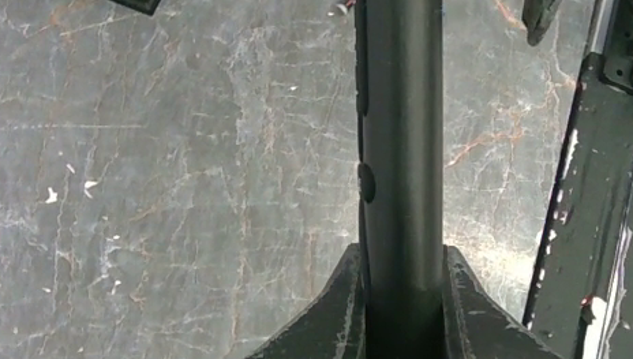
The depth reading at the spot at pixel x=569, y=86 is 19.0 inches.
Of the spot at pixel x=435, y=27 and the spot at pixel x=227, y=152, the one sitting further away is the spot at pixel x=227, y=152.
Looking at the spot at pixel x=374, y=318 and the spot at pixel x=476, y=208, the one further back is the spot at pixel x=476, y=208.
